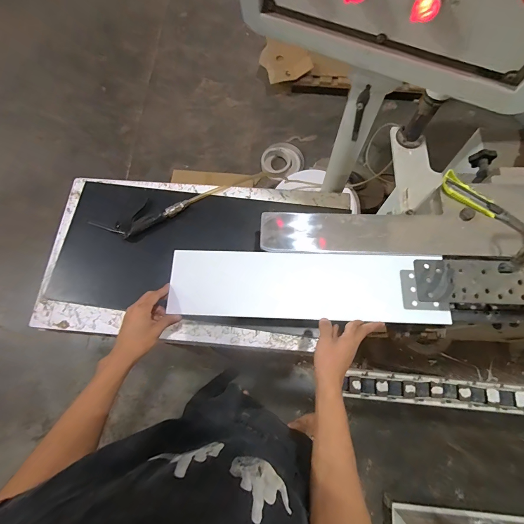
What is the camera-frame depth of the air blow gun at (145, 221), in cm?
75.5
